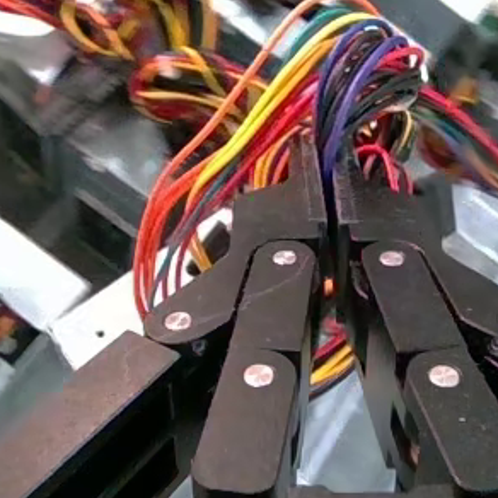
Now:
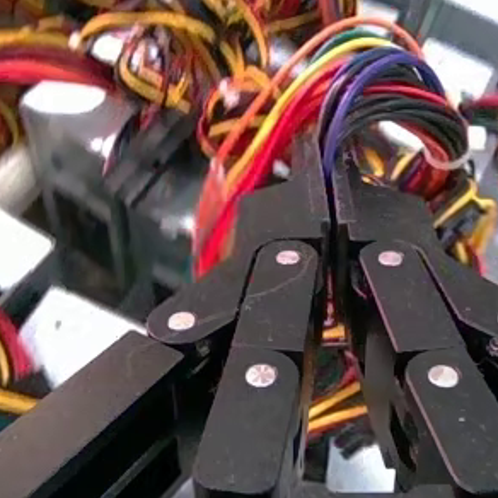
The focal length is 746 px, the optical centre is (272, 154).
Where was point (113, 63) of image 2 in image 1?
[60, 0]
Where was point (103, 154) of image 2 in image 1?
[41, 82]
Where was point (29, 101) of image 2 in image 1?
out of view
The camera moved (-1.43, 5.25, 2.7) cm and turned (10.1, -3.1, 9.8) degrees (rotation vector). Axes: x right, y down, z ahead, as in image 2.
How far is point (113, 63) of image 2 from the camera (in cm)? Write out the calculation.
In image 1: (60, 0)
Lens distortion: small
With the camera's turn undone = (60, 0) rotated by (-10.1, 3.1, -9.8) degrees = (95, 168)
Disparity in y = 168 - 63 = 105 px
Pixels from centre = 168 - 154 = 14 px
Depth = (focal length * move down - pixels from centre * move ahead) / disparity = (746 * 5.25 - 14 * 2.7) / 105 = (3916.5 - 37.8) / 105 = 3878.7 / 105 = 36.9 cm
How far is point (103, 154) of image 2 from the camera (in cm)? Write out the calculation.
In image 1: (41, 82)
Lens distortion: small
With the camera's turn undone = (41, 82) rotated by (-10.1, 3.1, -9.8) degrees = (86, 250)
Disparity in y = 250 - 154 = 96 px
Pixels from centre = 250 - 154 = 96 px
Depth = (focal length * move down - pixels from centre * move ahead) / disparity = (746 * 5.25 - 96 * 2.7) / 96 = (3916.5 - 259.2) / 96 = 3657.3 / 96 = 38.1 cm
